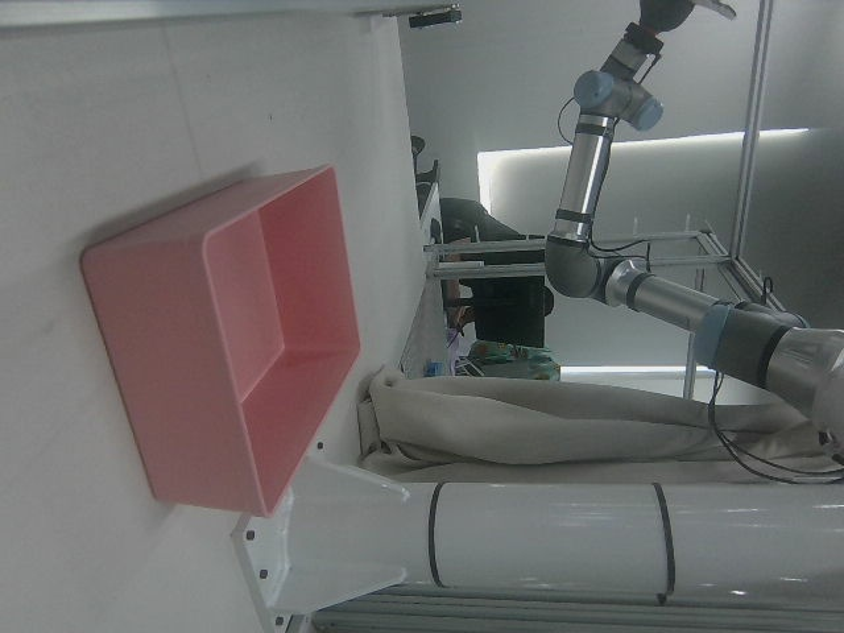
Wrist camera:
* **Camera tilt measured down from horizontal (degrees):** 10
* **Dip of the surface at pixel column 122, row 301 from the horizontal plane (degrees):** 85
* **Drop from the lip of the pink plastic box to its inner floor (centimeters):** 9.8
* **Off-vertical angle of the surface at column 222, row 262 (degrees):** 89
